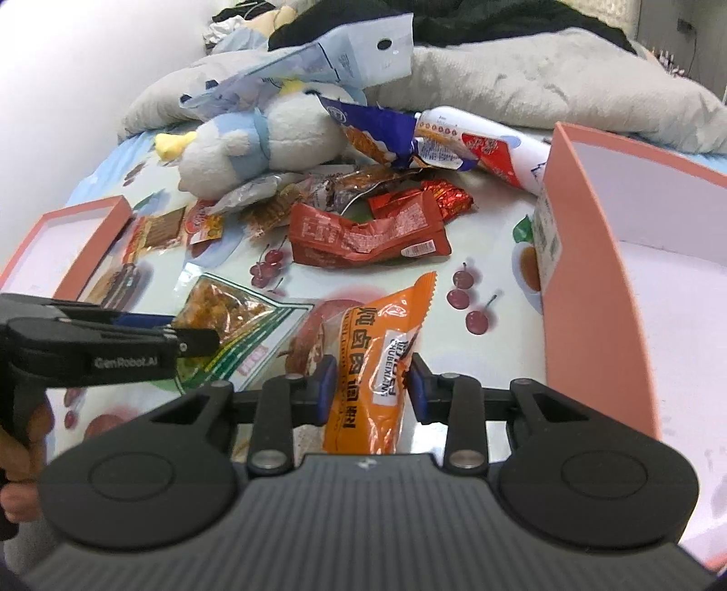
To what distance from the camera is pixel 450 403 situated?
0.308ft

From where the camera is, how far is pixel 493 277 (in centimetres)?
27.9

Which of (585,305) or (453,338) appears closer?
(585,305)

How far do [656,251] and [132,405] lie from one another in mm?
541

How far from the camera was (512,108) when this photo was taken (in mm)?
411

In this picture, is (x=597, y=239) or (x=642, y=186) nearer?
(x=597, y=239)

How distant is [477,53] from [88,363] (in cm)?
63.5

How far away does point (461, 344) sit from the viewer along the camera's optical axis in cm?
24.2

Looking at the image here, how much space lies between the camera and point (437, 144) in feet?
1.087

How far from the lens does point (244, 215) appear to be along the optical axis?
354 millimetres

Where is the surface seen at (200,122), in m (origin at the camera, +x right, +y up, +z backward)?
(-0.343, 0.320, -0.566)

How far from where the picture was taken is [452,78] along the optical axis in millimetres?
416

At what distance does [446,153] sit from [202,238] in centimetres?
28.0

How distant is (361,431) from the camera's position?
0.114 m

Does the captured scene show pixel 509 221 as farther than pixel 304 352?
Yes

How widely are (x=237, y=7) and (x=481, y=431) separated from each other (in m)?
2.129

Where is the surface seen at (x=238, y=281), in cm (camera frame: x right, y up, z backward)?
(-12.3, 0.0, -30.1)

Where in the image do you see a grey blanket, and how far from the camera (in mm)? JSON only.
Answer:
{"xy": [545, 82], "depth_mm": 418}
